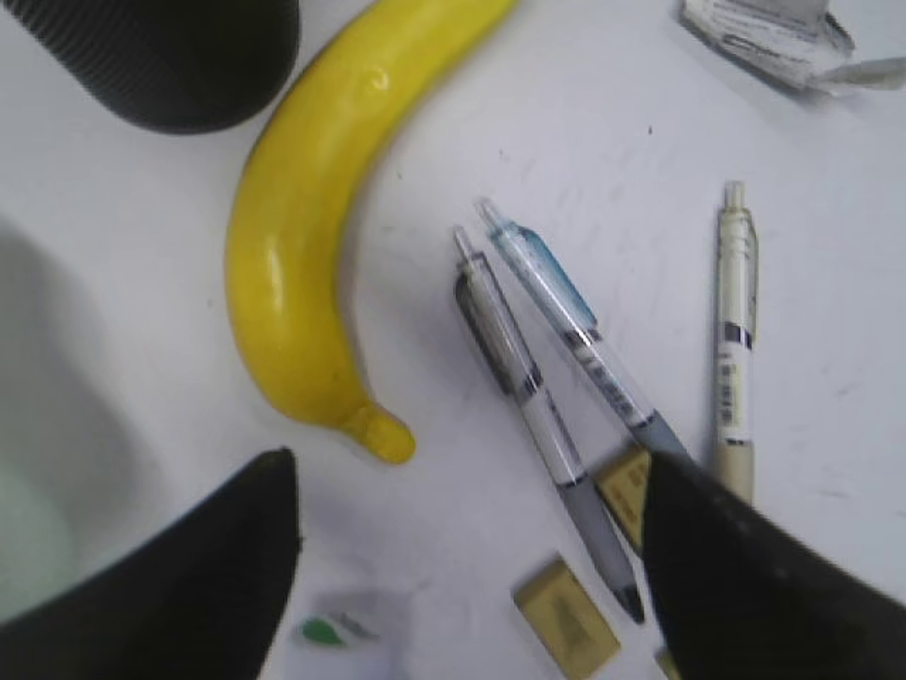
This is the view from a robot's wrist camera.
For alignment with the banana seen at [312, 241], is a left correction of the hand required?
A. Yes B. No
Answer: A
how far ahead along the gripper direction is the banana seen at [312, 241]
A. 2.0 inches B. 4.1 inches
Answer: B
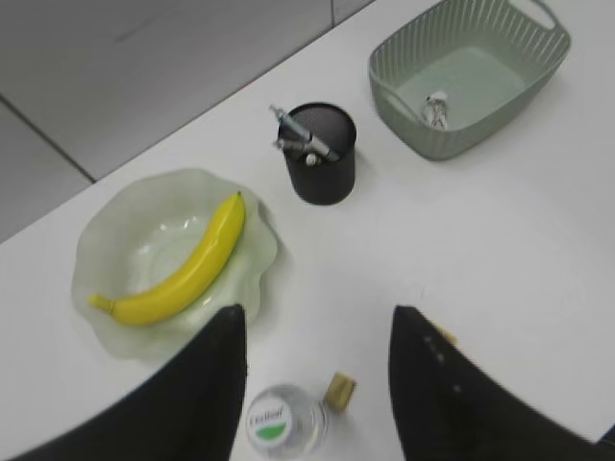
For alignment with the bottle, is a left correction of the hand required?
A. No B. Yes
Answer: B
how far ahead along the gripper direction is the bottle
A. 15.3 inches B. 9.2 inches C. 25.5 inches D. 5.5 inches
Answer: D
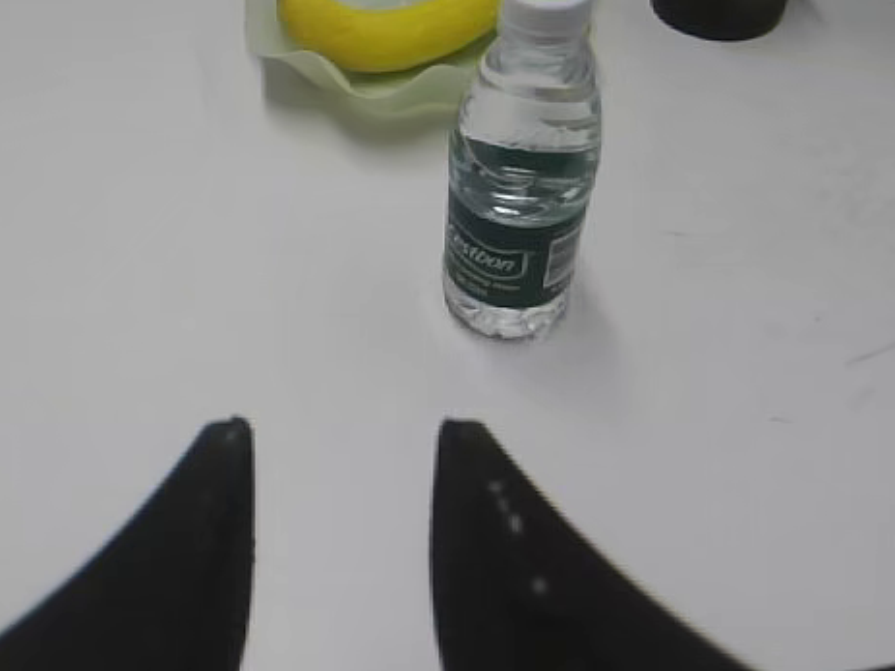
For alignment with the bottle, is a left correction of the hand required?
A. Yes B. No
Answer: B
how far ahead along the gripper direction is the bottle
A. 21.0 inches B. 9.6 inches C. 4.4 inches
Answer: B
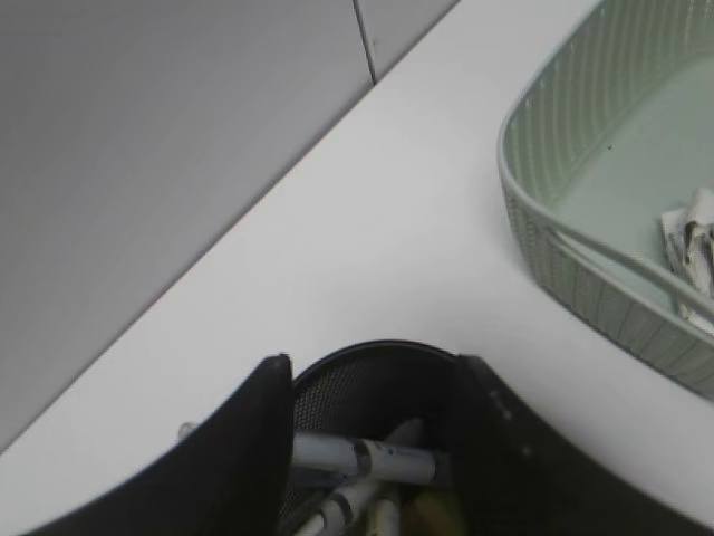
For alignment with the waste paper seen at [694, 239], is a left correction of the hand required?
A. No B. Yes
Answer: A
how far ahead along the gripper direction is the basket seen at [569, 280]
A. 3.5 inches B. 1.8 inches
Answer: A
